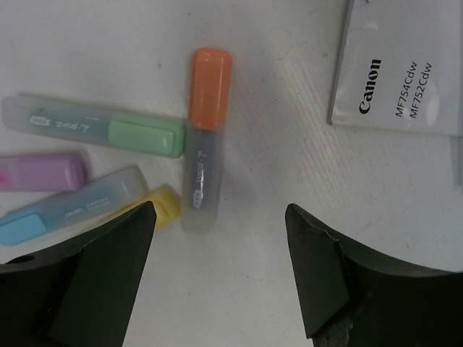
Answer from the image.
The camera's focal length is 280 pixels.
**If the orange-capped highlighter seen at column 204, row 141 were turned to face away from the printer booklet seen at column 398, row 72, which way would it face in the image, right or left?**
Left.

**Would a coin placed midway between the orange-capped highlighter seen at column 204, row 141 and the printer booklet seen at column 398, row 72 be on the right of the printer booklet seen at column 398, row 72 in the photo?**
No.

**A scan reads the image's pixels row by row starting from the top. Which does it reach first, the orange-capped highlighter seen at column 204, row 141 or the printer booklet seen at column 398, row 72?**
The printer booklet.

